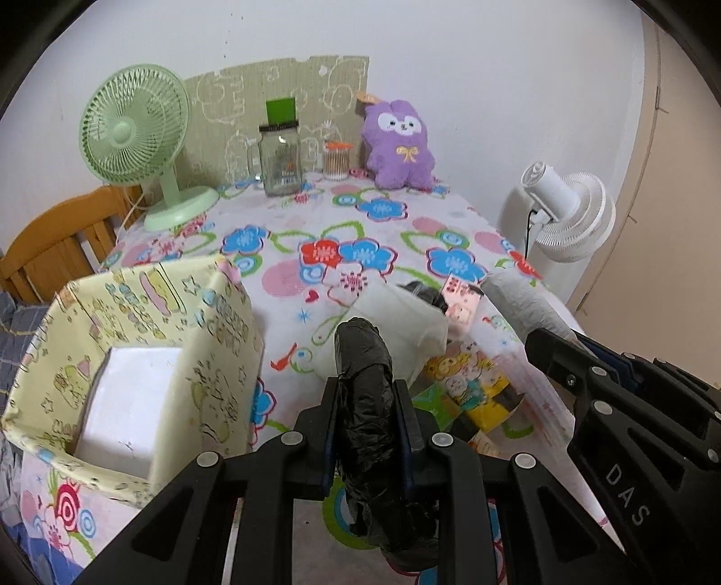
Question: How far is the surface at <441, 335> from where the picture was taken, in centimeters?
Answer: 18.0

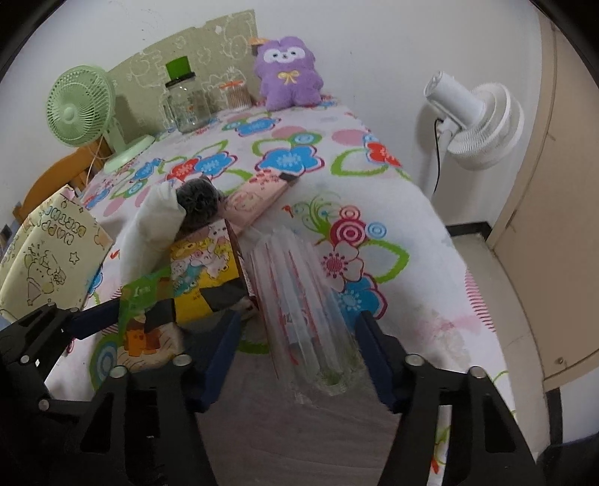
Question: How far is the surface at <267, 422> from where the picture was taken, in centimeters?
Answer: 9.8

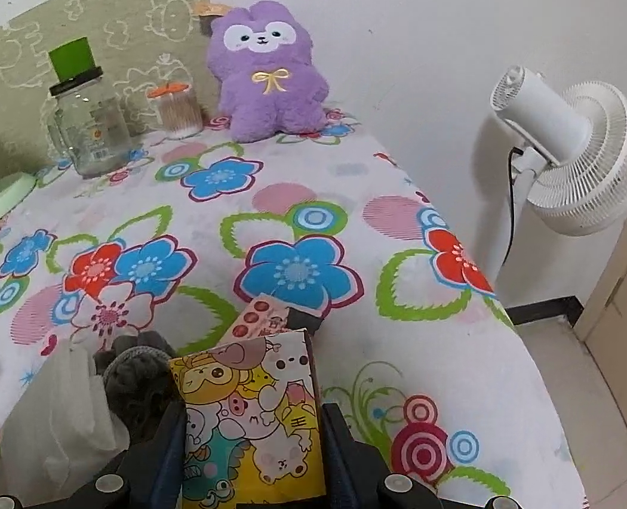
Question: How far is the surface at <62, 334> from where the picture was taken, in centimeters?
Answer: 20.5

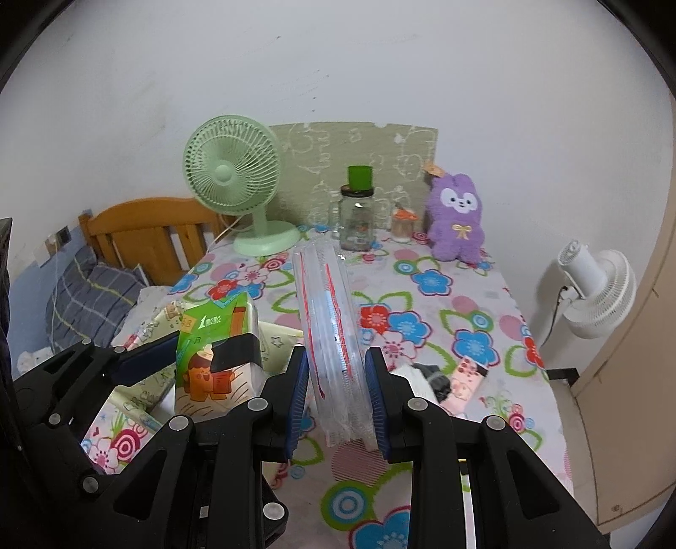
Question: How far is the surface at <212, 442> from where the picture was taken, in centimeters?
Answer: 6.3

